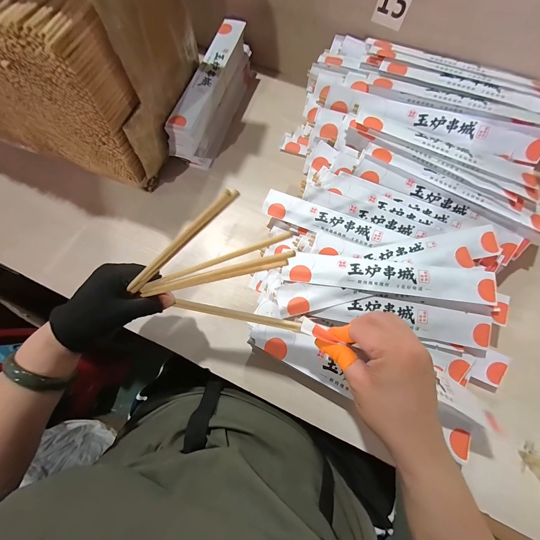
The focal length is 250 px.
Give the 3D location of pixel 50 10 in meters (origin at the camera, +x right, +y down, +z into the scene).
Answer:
(-0.238, -0.281, 0.275)

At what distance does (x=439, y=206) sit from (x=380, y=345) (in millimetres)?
290

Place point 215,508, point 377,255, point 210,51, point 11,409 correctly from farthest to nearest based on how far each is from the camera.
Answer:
point 210,51, point 377,255, point 11,409, point 215,508

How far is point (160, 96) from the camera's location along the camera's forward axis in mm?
398

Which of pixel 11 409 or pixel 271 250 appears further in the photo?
pixel 271 250

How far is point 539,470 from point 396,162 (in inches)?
18.20

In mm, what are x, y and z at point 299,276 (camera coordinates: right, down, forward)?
(42, 10, 361)

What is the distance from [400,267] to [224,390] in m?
0.314

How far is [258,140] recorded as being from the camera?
0.524 m

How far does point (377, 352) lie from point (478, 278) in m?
0.226

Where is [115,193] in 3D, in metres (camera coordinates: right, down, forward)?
(-0.286, -0.141, 0.469)

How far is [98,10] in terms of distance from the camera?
0.929 ft

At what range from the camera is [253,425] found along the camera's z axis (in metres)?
0.333

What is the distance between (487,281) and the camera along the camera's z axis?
0.337 metres

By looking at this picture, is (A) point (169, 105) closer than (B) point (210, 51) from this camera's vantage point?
Yes

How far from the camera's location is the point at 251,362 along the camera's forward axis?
0.384 m

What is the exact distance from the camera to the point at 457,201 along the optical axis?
387 millimetres

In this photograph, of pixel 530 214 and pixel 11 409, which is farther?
pixel 530 214

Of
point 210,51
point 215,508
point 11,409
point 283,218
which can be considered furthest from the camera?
point 210,51

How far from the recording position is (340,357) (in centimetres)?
25.2

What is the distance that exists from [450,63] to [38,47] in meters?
0.558

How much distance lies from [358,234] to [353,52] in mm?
336

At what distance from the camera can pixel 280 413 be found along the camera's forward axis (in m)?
0.377
